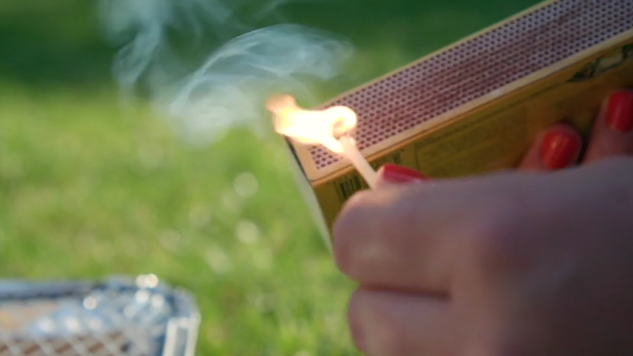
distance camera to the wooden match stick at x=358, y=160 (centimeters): 23.3
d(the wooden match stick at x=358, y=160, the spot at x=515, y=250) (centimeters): 5.6
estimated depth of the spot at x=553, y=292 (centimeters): 18.3
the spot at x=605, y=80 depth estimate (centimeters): 26.7
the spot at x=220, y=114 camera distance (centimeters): 32.7
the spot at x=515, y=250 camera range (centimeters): 18.3
